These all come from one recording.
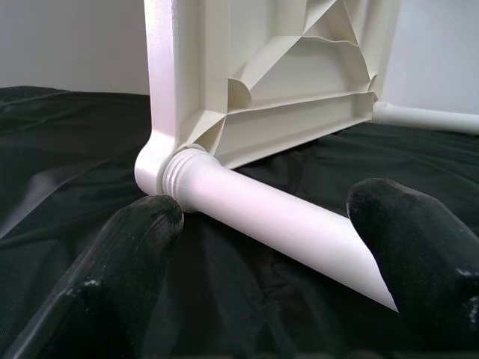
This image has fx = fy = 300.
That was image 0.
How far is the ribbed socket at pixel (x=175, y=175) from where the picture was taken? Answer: ~0.217 metres
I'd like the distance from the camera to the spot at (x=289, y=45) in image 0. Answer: ~0.311 metres
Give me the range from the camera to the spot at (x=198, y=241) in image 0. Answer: ~0.201 metres
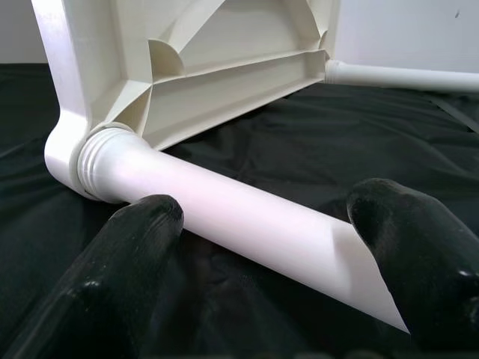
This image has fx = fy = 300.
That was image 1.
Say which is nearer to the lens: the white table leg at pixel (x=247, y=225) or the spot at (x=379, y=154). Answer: the white table leg at pixel (x=247, y=225)
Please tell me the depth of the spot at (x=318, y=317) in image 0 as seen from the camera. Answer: ~0.155 metres
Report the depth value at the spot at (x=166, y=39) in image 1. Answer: ~0.230 metres
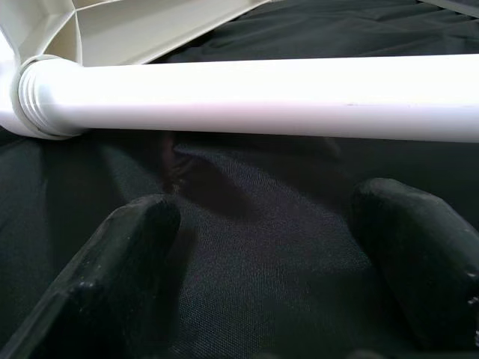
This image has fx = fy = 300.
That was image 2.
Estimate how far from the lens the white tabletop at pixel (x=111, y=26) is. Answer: ~0.246 metres
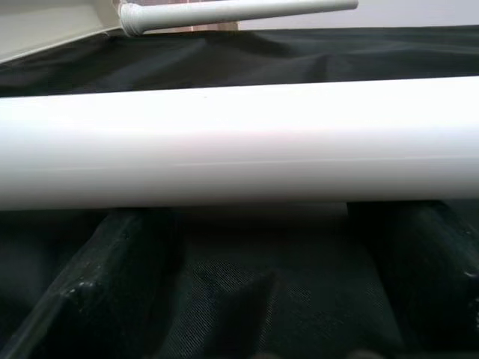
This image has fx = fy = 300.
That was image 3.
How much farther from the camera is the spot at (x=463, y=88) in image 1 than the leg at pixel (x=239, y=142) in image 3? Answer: 0.404 metres
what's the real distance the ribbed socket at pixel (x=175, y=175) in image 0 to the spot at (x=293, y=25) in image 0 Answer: ~0.216 metres
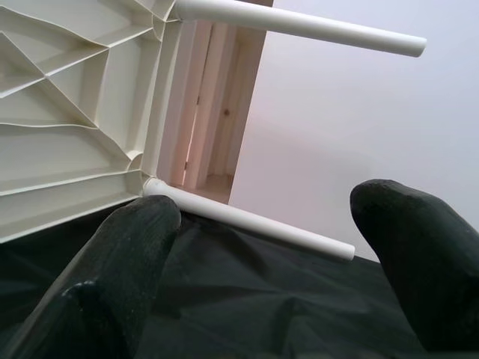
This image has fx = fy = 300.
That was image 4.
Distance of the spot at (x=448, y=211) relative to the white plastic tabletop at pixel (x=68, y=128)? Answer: ~0.393 metres
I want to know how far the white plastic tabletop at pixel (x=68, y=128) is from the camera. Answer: ~0.361 metres
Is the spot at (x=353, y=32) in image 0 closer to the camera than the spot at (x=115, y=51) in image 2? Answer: nope
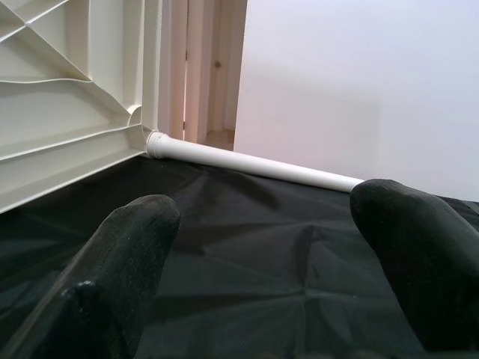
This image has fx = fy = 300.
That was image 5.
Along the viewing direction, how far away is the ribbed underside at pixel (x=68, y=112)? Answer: ~0.371 metres
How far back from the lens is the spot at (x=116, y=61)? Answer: ~0.418 metres
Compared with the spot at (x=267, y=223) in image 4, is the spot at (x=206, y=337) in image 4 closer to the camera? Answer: yep
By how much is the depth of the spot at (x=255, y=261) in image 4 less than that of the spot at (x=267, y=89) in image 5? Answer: 0.156 metres
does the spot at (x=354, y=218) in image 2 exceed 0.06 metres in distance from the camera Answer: yep
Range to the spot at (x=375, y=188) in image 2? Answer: ~0.086 metres
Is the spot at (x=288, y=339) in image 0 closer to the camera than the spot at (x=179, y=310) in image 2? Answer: nope
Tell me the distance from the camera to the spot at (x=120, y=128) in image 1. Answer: ~0.212 metres
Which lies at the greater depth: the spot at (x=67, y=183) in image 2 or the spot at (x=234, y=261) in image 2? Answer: the spot at (x=67, y=183) in image 2
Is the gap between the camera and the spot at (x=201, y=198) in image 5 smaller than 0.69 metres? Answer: yep
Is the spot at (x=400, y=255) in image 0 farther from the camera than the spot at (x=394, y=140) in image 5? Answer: nope
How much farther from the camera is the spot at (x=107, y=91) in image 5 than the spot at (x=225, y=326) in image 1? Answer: 0.255 metres
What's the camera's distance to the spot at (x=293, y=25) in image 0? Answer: ~0.319 metres
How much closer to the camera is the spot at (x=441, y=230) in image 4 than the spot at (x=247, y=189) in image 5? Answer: 0.414 metres
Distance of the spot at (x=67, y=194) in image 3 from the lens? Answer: ~0.070 metres
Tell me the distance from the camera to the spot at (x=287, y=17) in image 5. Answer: ~0.564 metres
